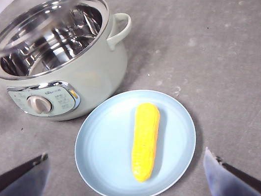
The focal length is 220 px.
> how far till the fingertips are even with the corn at column 145, row 141
18.5 cm
> Report fingertip-to-plate at column 105, row 147 range.
25.9 cm
> lateral offset of the corn at column 145, row 141 from the gripper fingers?
Right: 2.6 cm
